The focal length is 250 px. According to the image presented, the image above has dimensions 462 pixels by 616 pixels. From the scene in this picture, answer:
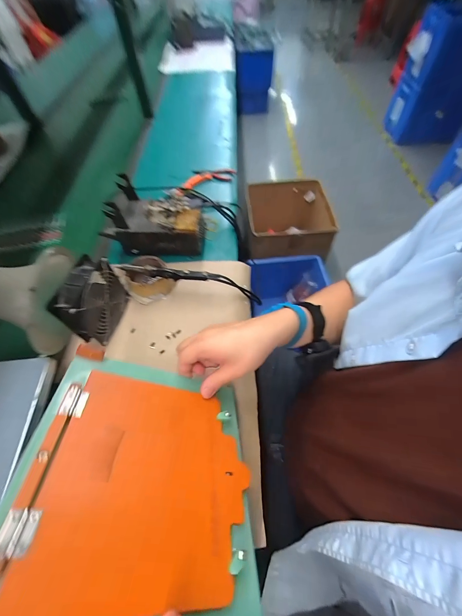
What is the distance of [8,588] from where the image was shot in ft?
0.47

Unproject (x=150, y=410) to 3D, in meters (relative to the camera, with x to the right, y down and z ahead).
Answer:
(-0.091, 0.118, 0.275)

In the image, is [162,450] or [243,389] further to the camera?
[243,389]

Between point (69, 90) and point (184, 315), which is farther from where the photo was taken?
point (69, 90)

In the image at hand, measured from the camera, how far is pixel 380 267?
1.148 feet

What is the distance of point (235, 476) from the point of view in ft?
0.87

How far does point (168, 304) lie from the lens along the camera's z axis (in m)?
0.52

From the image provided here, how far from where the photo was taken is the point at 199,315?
500mm

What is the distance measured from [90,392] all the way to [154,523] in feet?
0.46

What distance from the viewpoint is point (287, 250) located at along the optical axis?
1.25m

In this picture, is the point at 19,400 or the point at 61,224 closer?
the point at 19,400

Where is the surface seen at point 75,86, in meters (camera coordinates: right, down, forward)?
(-0.617, -0.868, 1.086)

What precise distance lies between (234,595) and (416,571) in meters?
0.14

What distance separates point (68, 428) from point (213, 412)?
0.16m

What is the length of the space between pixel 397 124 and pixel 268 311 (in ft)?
7.85

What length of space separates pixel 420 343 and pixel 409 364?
2.1 cm

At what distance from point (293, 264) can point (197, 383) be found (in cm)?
97.6

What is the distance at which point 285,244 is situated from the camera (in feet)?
4.03

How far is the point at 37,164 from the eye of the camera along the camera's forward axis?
108.9 centimetres

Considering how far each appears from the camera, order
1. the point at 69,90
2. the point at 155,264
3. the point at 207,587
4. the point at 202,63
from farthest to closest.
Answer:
the point at 202,63 → the point at 69,90 → the point at 155,264 → the point at 207,587

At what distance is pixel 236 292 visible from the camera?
529mm

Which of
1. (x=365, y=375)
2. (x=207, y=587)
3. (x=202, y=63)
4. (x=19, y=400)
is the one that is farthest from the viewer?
(x=202, y=63)

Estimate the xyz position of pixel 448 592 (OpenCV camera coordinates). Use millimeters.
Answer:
(138, 182, 141)
